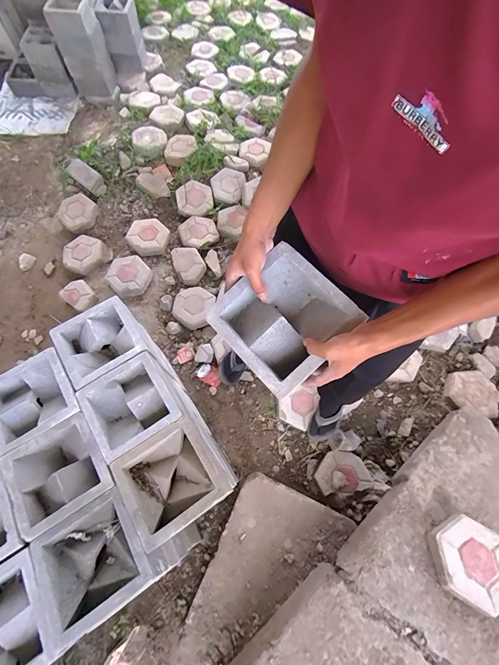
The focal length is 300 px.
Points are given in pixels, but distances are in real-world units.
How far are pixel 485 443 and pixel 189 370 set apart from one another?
118.2 cm

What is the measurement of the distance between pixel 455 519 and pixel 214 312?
0.97 m

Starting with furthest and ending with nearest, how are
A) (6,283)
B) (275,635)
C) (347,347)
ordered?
(6,283) > (275,635) > (347,347)

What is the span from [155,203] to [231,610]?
1811 mm

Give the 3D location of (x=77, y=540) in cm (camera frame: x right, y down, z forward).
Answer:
(-37.3, 45.2, 65.6)

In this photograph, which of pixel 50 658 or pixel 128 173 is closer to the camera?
pixel 50 658

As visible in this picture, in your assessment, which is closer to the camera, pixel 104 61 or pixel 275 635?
pixel 275 635

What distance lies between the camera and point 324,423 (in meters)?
1.20

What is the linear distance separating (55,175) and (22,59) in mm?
871

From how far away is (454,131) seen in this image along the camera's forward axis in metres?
0.19

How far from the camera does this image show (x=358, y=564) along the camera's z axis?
2.850ft

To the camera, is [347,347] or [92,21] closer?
[347,347]

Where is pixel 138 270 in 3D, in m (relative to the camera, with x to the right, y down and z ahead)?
(-0.536, -0.300, 1.464)

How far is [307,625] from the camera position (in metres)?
0.81

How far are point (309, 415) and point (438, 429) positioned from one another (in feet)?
1.60

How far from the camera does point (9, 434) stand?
0.72 meters

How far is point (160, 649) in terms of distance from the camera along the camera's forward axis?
96.8cm

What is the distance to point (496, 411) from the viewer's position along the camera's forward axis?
1247 millimetres

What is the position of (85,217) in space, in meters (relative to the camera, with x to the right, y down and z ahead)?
(-0.893, -0.626, 1.642)

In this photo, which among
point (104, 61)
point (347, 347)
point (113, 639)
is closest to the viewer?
point (347, 347)

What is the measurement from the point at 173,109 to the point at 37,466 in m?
2.11

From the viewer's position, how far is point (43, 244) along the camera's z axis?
160.1 cm

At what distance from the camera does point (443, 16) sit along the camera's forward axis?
15.5cm
